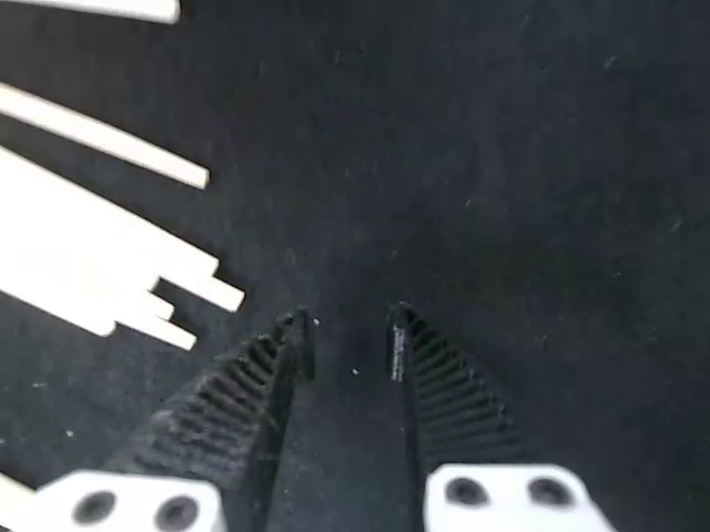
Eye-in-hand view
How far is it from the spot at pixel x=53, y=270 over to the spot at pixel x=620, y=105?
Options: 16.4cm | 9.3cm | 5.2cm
16.4cm
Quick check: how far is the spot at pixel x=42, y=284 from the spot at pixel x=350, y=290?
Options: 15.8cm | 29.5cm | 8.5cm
8.5cm
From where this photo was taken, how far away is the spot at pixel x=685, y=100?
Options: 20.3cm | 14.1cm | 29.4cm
14.1cm
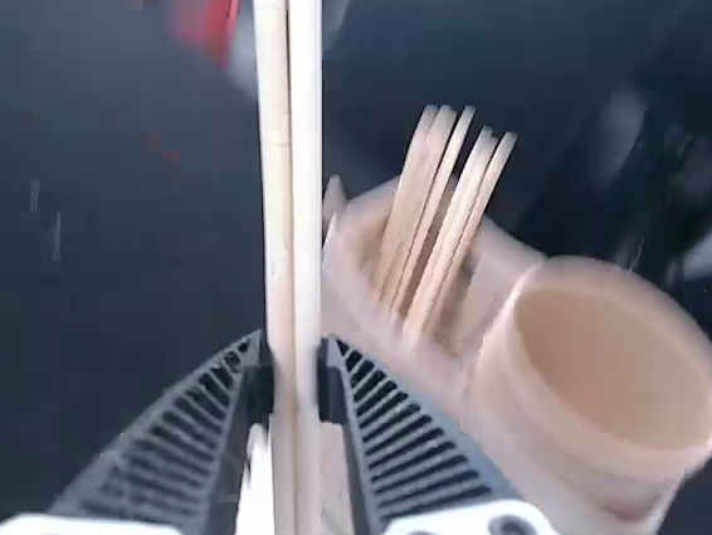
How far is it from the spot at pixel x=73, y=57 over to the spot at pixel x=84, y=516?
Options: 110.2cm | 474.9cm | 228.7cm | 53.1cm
53.1cm
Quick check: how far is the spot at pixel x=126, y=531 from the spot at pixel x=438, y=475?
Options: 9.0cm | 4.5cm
4.5cm
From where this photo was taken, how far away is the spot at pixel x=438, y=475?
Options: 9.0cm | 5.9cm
9.0cm
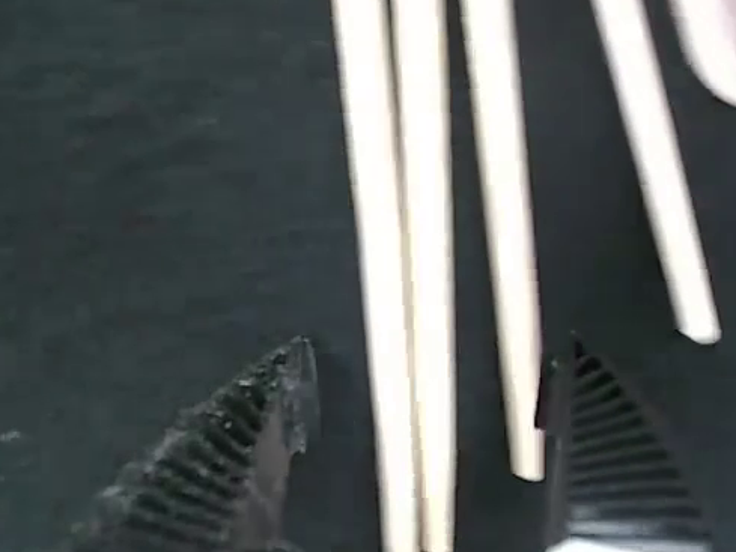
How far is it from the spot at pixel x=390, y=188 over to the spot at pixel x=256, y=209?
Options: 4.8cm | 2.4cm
2.4cm
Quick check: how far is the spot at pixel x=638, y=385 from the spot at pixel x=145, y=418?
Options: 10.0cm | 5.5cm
10.0cm
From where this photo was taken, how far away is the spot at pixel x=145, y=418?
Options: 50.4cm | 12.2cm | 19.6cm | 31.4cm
12.2cm
